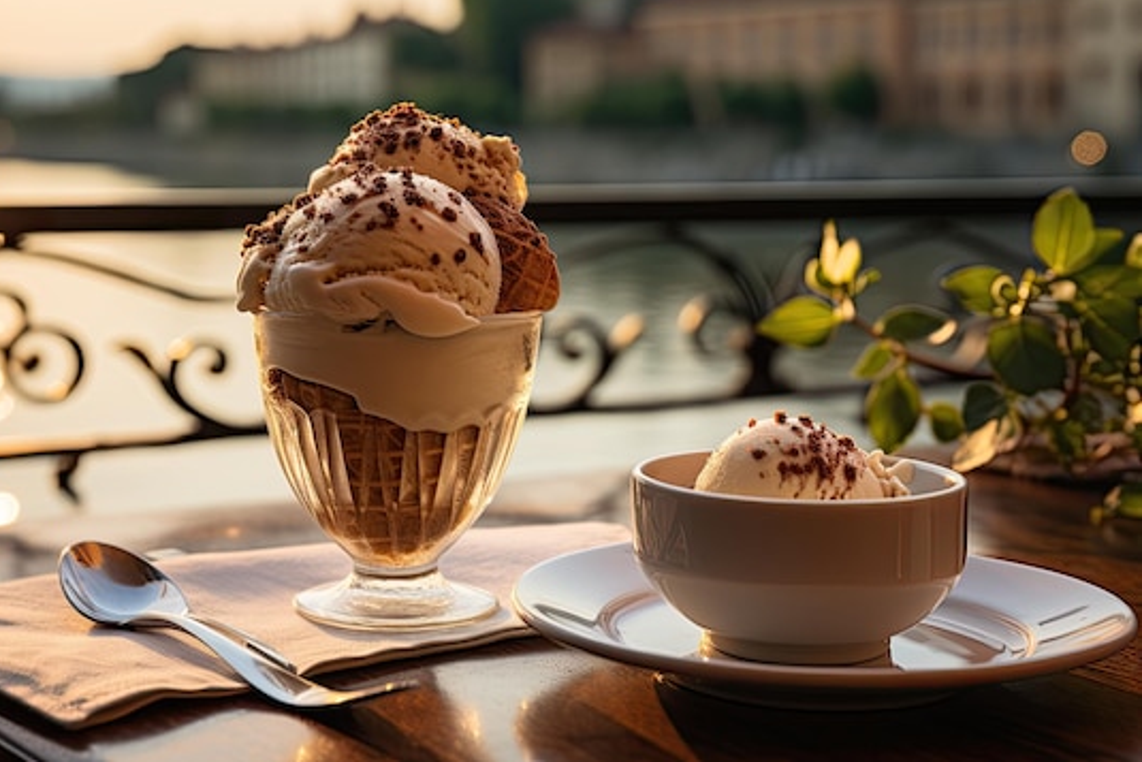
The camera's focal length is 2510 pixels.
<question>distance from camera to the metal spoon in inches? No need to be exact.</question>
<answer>about 33 inches</answer>
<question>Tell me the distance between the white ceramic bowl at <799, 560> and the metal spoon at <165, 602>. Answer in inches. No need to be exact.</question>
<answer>about 9 inches</answer>
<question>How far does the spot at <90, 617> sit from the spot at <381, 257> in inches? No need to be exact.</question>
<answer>about 6 inches</answer>
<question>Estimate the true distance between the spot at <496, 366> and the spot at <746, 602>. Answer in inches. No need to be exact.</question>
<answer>about 5 inches</answer>
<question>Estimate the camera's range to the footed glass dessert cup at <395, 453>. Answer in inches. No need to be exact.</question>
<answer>about 32 inches</answer>
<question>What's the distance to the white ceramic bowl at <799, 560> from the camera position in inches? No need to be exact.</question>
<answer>about 28 inches</answer>
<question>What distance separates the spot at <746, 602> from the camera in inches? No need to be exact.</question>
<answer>about 29 inches</answer>
